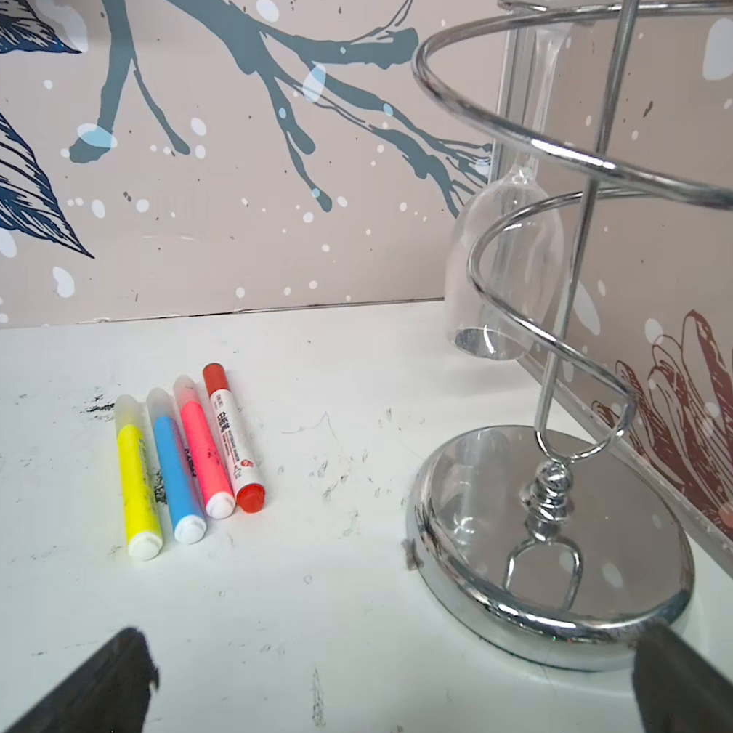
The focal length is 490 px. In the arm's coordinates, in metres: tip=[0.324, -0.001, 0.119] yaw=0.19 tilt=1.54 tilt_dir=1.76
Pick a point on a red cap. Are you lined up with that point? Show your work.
Red cap: pixel (214, 380)
Spot straight below the gripper: below the picture
Gap right in the picture ≈ -0.119 m
Gap up in the picture ≈ 0.254 m
Picture right, in the arm's axes = (cos(yaw), sin(yaw)) = (cos(0.19), sin(0.19)) = (0.982, 0.189)
Picture up, in the arm's axes = (-sin(yaw), cos(yaw)) = (-0.189, 0.982)
Move = gap right * picture right + gap up * picture up = -0.119 * (0.982, 0.189) + 0.254 * (-0.189, 0.982) = (-0.165, 0.227) m
New position = tip + move = (0.324, -0.001) + (-0.165, 0.227) = (0.159, 0.226) m
Distance to move = sqrt((-0.165)^2 + 0.227^2) = 0.281 m
Lined up (within 0.02 m)? 0.281 >= 0.02, so no
